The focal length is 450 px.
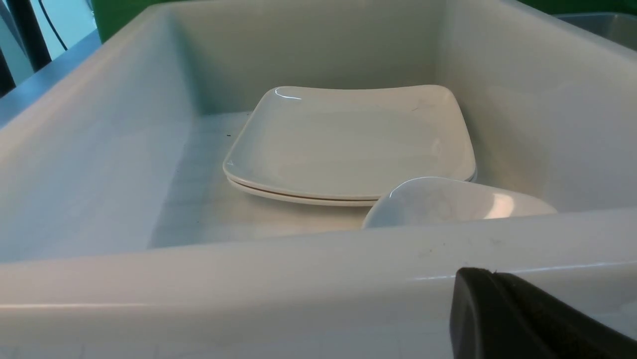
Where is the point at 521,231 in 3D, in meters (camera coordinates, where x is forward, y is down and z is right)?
(0.168, 0.017, 0.075)

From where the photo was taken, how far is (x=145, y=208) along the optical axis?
398mm

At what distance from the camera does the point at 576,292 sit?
0.154m

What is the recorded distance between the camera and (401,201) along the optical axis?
343 millimetres

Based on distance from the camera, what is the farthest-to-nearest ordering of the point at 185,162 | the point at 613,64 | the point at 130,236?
the point at 185,162, the point at 130,236, the point at 613,64

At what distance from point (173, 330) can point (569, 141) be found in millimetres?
312

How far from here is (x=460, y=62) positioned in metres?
0.536

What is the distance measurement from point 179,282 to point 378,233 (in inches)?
2.94

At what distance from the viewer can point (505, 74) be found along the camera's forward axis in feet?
1.418

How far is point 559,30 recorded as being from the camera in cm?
35.6

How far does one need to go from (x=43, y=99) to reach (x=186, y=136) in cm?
23.0

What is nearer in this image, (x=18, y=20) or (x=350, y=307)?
(x=350, y=307)

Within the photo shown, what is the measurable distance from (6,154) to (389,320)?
0.232 metres

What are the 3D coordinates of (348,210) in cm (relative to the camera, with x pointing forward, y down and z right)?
(39.6, 2.2, 2.5)

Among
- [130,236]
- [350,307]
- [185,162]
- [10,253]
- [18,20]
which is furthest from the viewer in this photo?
[18,20]

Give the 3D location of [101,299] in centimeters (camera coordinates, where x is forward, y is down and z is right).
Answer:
(15.2, 3.9, -7.4)

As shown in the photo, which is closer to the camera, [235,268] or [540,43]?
[235,268]

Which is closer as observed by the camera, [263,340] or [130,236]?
[263,340]

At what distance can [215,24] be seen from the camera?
0.547 metres

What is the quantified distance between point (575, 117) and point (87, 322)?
13.22 inches

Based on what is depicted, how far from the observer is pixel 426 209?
34.4cm

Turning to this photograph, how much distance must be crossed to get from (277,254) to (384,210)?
18.1 centimetres

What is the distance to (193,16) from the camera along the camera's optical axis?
0.543 m
